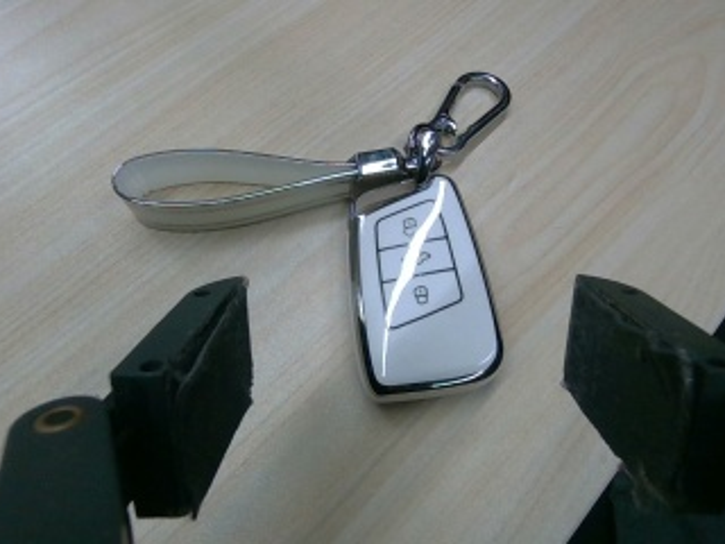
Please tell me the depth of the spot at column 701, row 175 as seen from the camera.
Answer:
17.3cm
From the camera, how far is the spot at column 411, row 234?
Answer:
14.3cm
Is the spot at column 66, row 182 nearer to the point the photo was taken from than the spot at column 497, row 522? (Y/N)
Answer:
N
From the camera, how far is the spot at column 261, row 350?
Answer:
14.5cm
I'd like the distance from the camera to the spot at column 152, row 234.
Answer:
15.9cm
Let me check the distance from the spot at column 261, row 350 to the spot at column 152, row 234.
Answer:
5.3cm
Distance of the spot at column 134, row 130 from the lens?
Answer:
17.4cm
